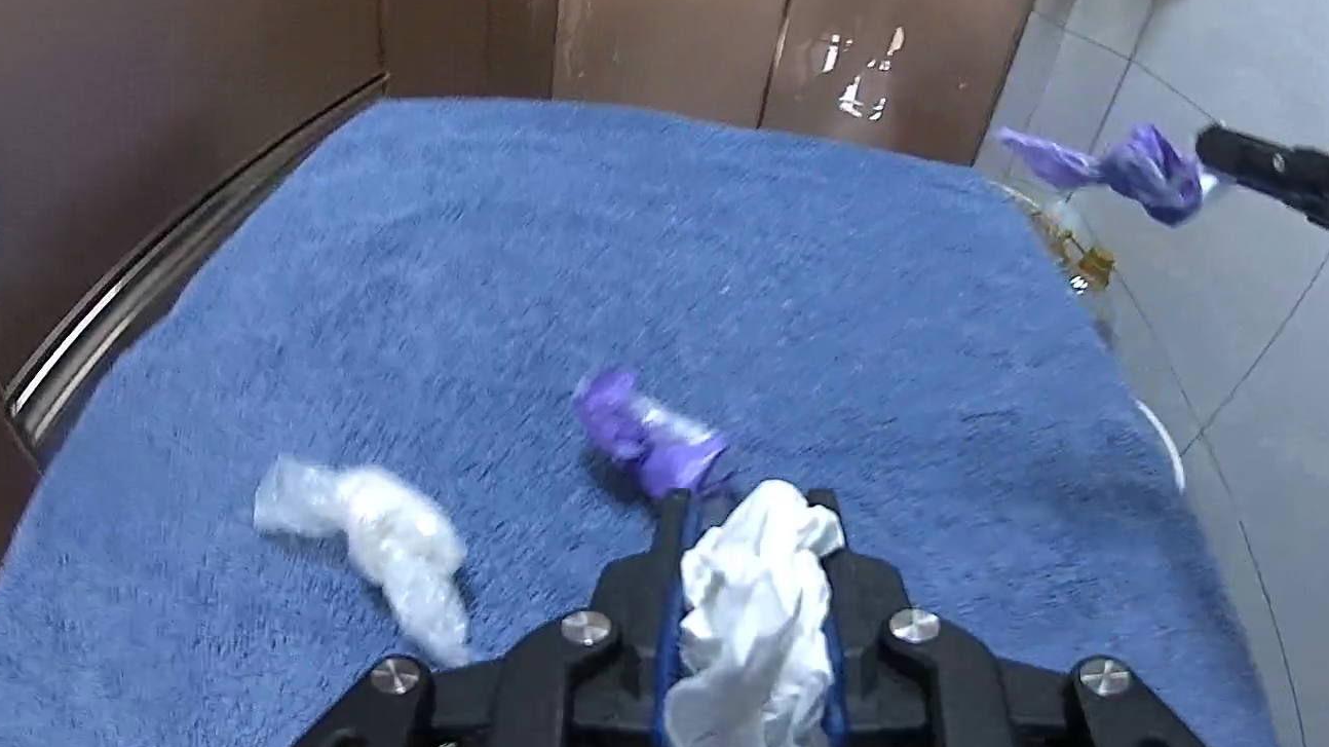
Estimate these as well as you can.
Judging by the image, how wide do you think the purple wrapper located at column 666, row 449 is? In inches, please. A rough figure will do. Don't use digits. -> One inch.
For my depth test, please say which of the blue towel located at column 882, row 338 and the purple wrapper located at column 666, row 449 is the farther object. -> The blue towel.
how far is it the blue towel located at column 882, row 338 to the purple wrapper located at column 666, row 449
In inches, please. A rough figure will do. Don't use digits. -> Seven inches.
